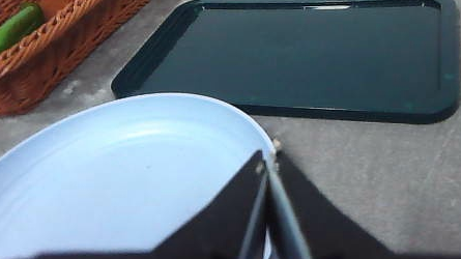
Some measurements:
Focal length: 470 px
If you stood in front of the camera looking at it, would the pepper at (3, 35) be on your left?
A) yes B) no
B
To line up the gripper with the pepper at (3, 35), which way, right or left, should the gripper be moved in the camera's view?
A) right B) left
B
